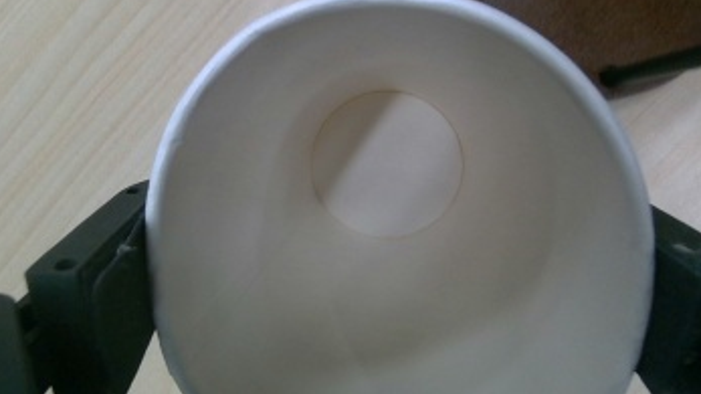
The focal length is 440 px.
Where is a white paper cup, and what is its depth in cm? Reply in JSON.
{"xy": [403, 237], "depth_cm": 14.7}
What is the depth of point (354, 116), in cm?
15.3
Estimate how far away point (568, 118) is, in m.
0.068
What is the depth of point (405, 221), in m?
0.156
